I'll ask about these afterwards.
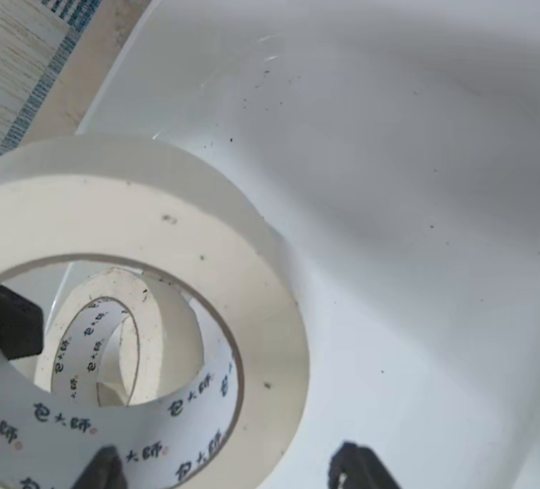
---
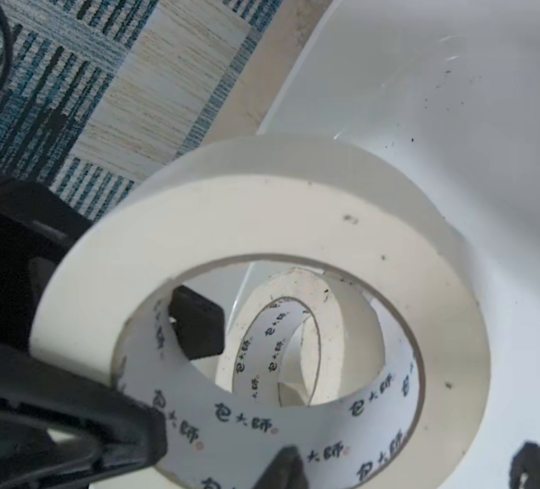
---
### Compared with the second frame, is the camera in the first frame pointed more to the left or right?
right

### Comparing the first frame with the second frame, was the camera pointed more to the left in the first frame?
no

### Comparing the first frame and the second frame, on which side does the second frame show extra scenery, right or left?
left

